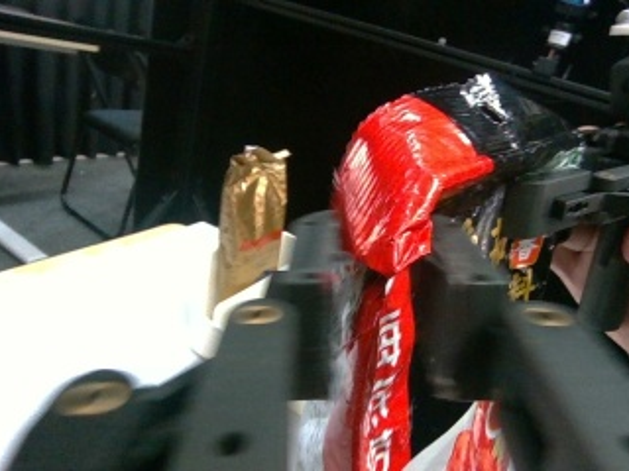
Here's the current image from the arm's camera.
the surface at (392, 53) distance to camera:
113 centimeters
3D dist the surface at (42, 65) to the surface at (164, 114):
104 centimeters
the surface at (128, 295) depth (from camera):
46 centimeters
